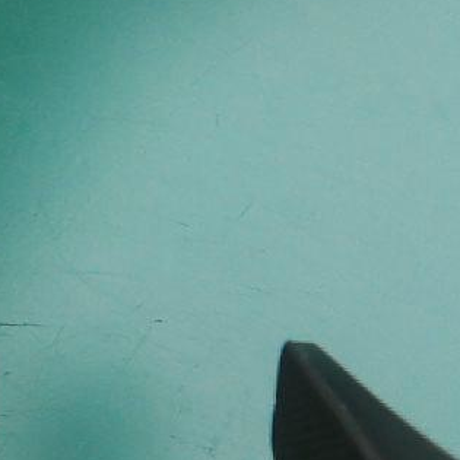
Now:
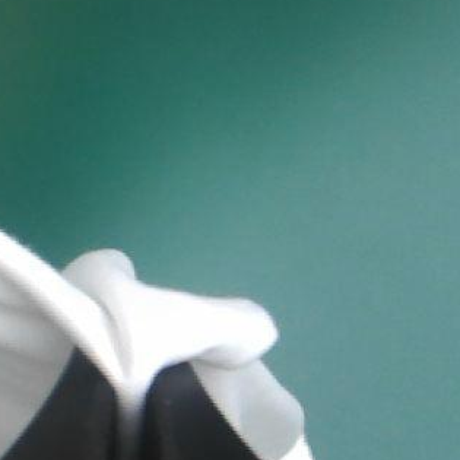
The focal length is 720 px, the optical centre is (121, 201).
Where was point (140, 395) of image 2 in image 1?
moved
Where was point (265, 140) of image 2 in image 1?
out of view
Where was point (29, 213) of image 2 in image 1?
out of view
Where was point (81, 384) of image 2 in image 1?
on the gripper
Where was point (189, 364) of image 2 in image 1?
moved
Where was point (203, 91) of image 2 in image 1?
out of view
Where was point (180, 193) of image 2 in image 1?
out of view
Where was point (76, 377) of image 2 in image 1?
on the gripper
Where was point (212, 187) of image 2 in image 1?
out of view
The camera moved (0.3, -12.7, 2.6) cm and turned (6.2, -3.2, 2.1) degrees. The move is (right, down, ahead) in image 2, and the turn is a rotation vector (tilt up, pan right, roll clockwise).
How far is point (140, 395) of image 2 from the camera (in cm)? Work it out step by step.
Same point in image 1: it moved, so can't triangulate
Estimated depth ≈ 10.1 cm
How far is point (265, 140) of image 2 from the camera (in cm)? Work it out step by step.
Same point in image 1: out of view, so can't triangulate
Estimated depth ≈ 45.2 cm
